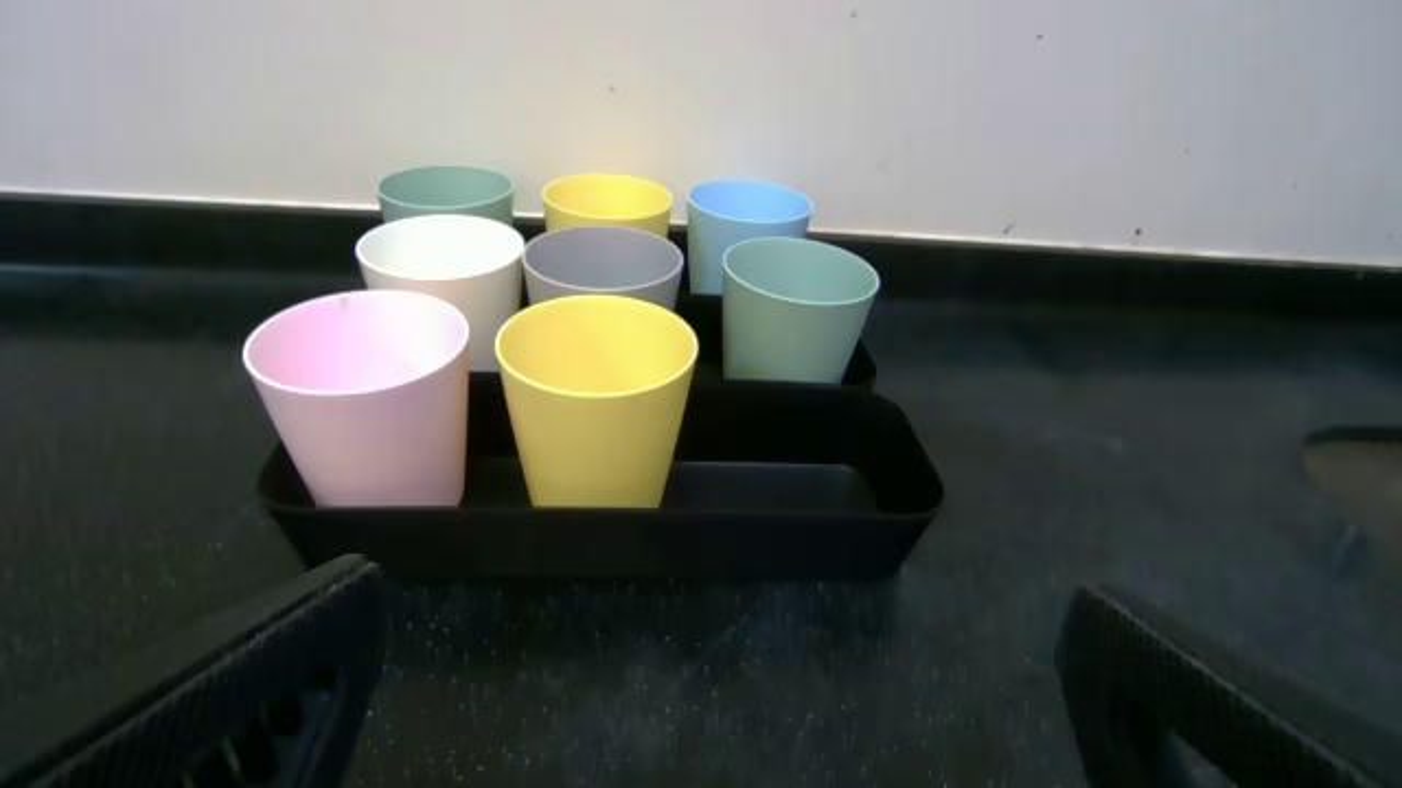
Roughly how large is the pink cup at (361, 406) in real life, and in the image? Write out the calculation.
True size ~ 8.6 cm
Endpoints: (361, 292), (361, 506)
Apparent size = 506 - 292 = 214 px
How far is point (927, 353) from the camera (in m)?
0.465
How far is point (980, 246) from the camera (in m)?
0.497
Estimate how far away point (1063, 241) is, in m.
0.510
